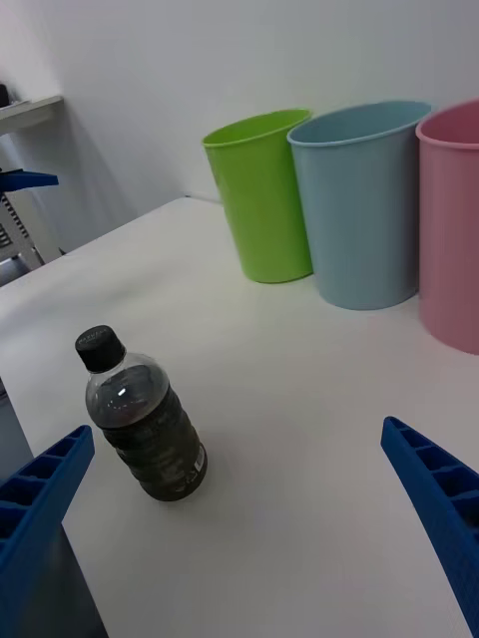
How far is the pink bin near x=453, y=224 located from the light blue bin near x=365, y=200, in centimetres? Return JSON.
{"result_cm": 10.2}

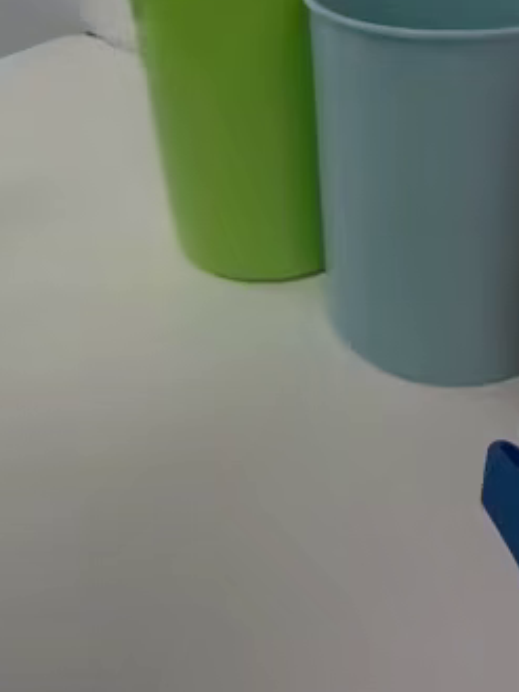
How far is the light blue bin near x=457, y=154 located from the point at x=125, y=217, in centimetres? Return JSON.
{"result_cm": 34.1}

